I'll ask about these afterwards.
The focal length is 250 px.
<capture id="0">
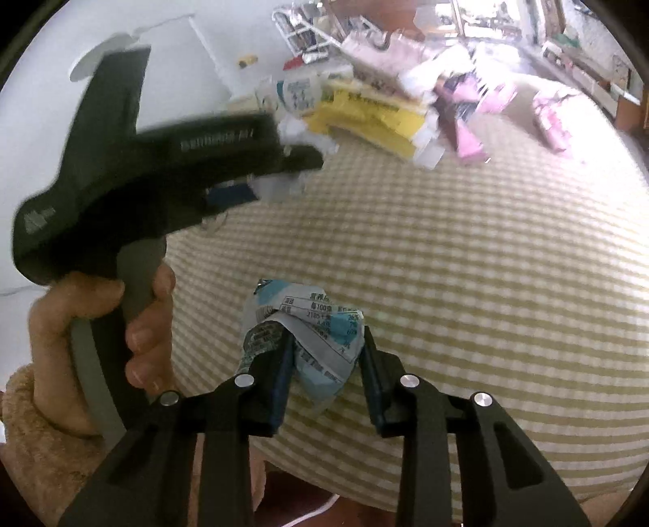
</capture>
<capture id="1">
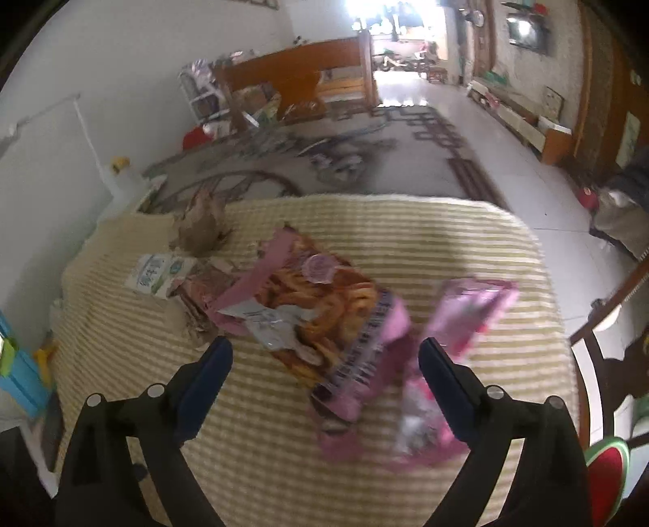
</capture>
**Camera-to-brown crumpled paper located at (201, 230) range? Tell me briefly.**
Roughly 243 millimetres.

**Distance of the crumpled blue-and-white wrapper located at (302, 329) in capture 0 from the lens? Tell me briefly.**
Estimated at 105 millimetres.

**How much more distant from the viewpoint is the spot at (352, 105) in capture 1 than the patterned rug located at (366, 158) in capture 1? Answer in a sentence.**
That's about 173 millimetres.

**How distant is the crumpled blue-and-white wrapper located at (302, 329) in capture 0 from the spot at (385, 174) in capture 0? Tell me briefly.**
Somewhere around 155 millimetres.

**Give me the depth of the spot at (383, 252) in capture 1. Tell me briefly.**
228 millimetres or so.

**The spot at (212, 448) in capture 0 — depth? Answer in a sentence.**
I'd estimate 46 millimetres.

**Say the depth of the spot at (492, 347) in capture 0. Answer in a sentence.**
It's 107 millimetres away.

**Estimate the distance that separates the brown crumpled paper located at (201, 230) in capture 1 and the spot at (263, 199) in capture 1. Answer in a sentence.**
I get 105 millimetres.

